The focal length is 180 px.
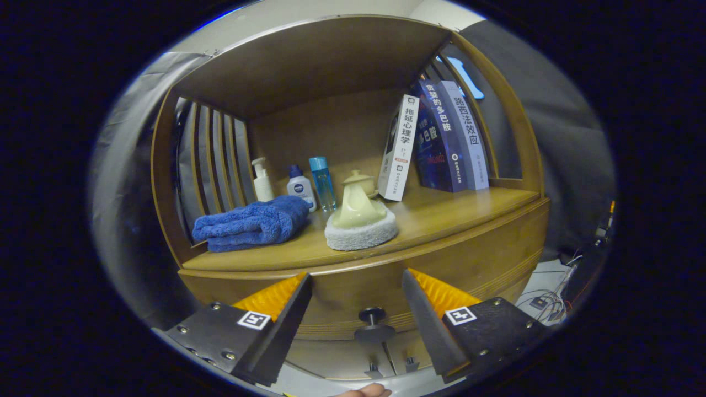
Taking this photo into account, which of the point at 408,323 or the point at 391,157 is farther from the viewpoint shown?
the point at 391,157

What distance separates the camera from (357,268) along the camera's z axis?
14.4 centimetres

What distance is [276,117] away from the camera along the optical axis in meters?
0.472

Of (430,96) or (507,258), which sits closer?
(507,258)

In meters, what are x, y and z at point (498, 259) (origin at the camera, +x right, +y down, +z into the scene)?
(0.163, 0.071, 0.152)

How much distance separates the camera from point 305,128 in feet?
1.596

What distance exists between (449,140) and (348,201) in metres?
0.246

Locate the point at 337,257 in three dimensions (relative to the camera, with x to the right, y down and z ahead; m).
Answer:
(-0.018, 0.054, 0.158)

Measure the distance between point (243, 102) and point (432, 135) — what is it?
19.22 inches

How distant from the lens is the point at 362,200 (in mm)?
184

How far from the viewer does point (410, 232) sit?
0.586 feet

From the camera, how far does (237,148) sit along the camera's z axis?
1.402 ft

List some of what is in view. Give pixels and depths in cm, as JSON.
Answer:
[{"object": "countertop", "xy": [441, 213], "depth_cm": 21.5}, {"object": "folded blue towel", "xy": [250, 223], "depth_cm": 20.7}, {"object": "drawer", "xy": [441, 265], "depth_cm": 14.8}]

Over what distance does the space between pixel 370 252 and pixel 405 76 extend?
1.810 feet

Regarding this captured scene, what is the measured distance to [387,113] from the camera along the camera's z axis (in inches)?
19.21

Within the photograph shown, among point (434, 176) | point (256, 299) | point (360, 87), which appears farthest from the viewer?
point (360, 87)

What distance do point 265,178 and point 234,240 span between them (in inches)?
10.66

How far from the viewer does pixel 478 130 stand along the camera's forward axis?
0.251 meters
